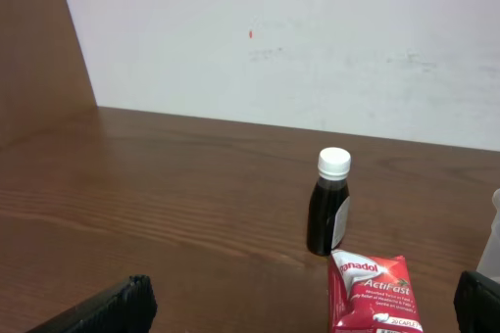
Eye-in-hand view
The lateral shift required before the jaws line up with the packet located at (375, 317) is 59 millimeters right.
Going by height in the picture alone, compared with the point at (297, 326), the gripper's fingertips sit higher.
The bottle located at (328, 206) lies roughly 218 millimeters from the fingertips.
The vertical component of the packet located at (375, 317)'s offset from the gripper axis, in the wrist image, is 127 millimeters down.
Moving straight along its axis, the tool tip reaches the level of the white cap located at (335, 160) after 199 millimeters.
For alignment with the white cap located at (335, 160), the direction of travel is right.
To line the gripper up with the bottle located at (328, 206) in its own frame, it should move 31 millimeters right and 90 millimeters down.
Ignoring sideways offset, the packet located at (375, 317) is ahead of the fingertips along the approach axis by 96 millimeters.
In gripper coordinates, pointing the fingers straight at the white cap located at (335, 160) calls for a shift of 35 millimeters right and 43 millimeters down.
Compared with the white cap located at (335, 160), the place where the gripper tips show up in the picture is lower.
